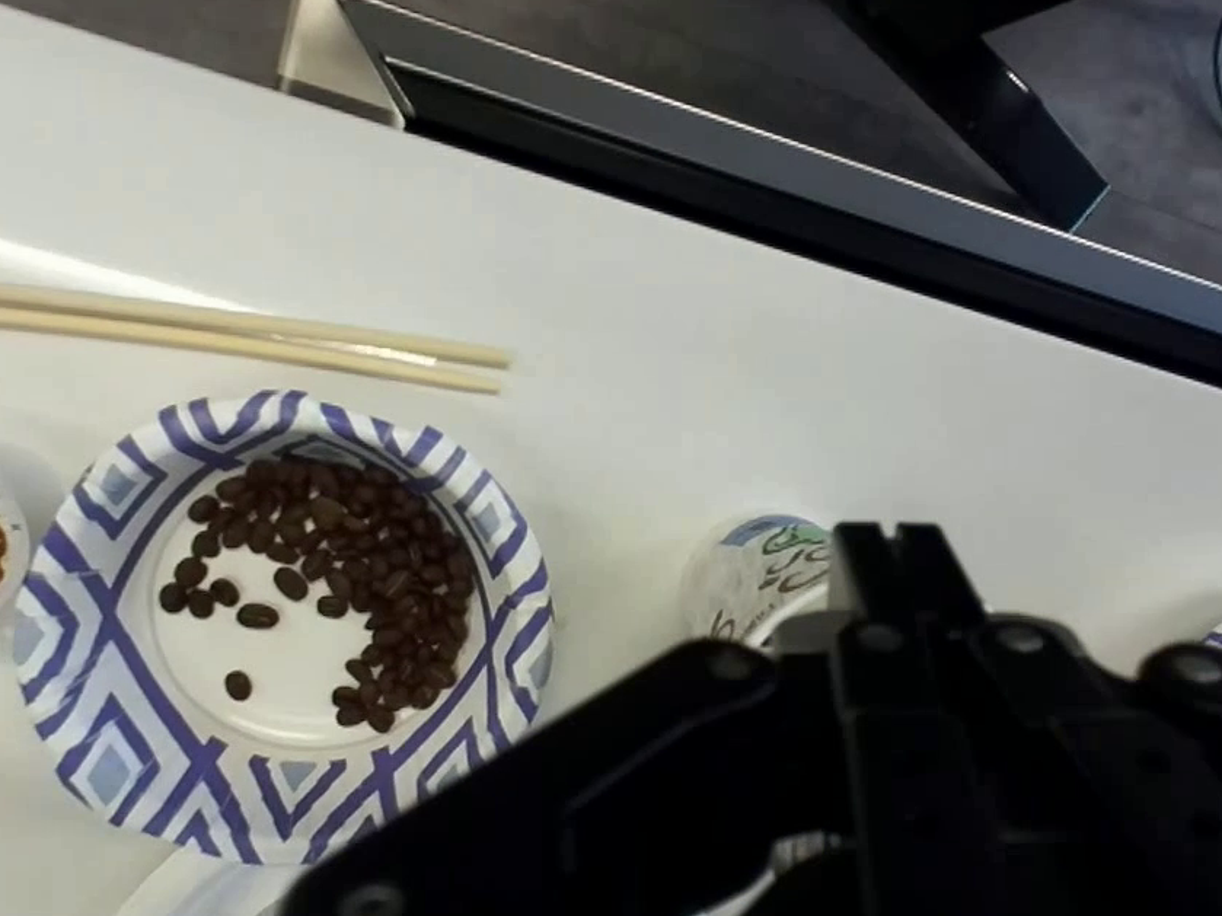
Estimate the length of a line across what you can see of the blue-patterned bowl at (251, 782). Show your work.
Real size ≈ 14.9 cm
Edge pixels: (52, 746), (497, 483)
Size in pixels = √((497 − 52)² + (746 − 483)²) = 517 px
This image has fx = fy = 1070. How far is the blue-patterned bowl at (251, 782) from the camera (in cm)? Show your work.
Distance = focal length × real size ÷ size in pixels = 1070 × 14.9 ÷ 517 = 30.8 cm
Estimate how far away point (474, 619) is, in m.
0.354
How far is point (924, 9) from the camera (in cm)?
91.3
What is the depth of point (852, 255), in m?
0.412
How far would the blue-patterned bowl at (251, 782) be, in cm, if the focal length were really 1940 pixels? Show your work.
Distance = focal length × real size ÷ size in pixels = 1940 × 14.9 ÷ 517 = 55.9 cm
